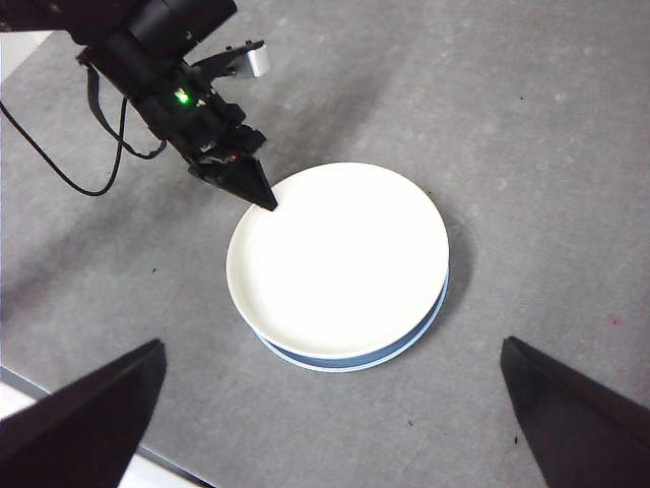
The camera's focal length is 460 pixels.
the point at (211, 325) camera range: 45.5 cm
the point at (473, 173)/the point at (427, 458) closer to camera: the point at (427, 458)
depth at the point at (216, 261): 49.2 cm
